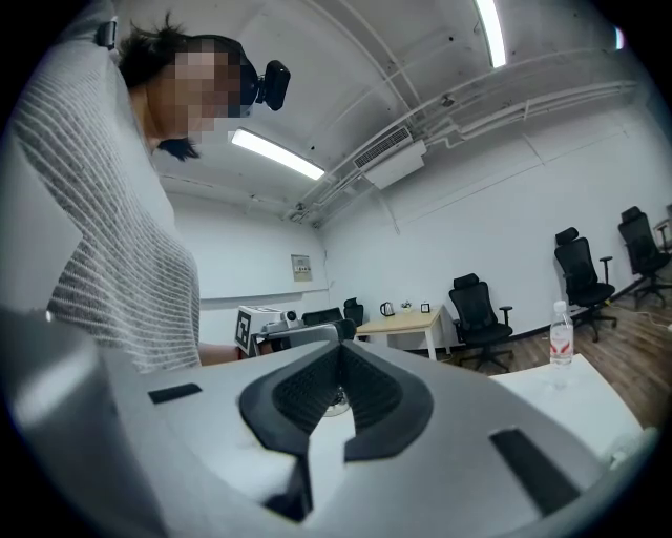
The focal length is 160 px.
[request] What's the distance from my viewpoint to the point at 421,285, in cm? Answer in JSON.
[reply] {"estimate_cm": 227.5}
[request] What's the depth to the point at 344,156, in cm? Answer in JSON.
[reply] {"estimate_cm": 243.4}
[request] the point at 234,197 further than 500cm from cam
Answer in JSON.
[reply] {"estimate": false}
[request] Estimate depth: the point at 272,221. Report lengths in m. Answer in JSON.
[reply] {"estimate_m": 2.983}
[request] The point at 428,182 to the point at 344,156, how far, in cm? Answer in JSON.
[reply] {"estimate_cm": 148.1}
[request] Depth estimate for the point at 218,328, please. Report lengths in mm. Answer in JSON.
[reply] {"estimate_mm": 1845}
